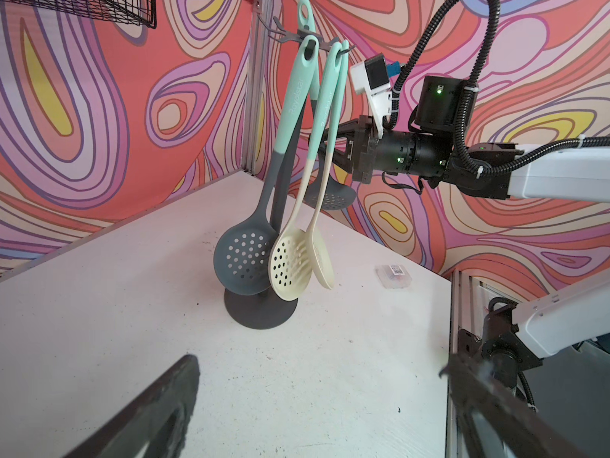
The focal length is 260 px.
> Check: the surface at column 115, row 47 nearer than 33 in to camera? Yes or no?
Yes.
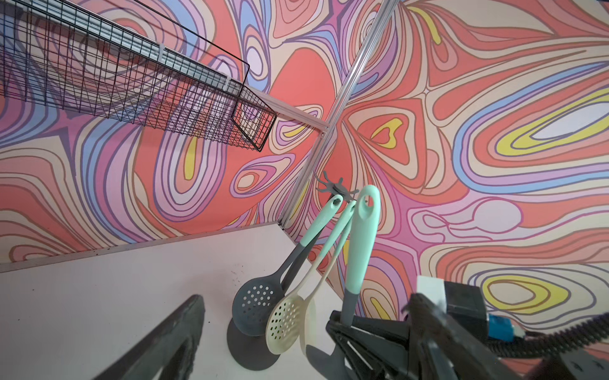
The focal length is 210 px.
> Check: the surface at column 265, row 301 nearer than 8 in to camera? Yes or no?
No.
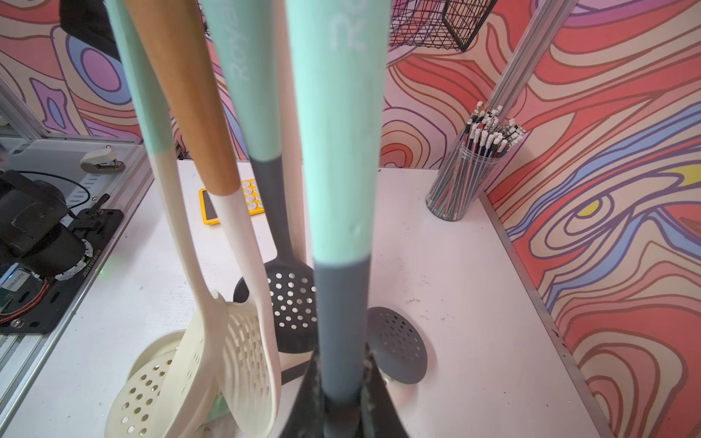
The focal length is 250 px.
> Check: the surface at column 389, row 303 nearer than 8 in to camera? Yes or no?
No.
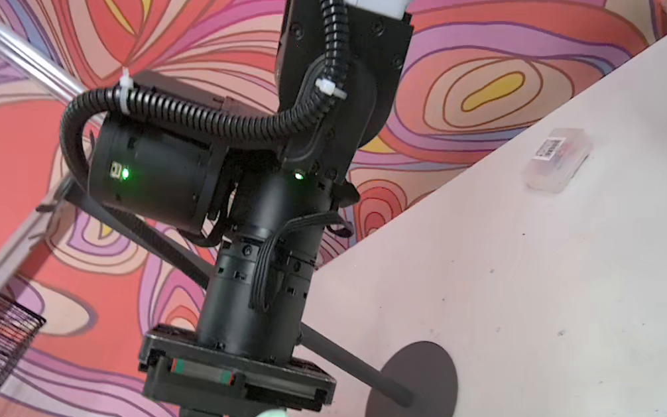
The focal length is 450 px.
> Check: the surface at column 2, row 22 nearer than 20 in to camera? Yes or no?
No.
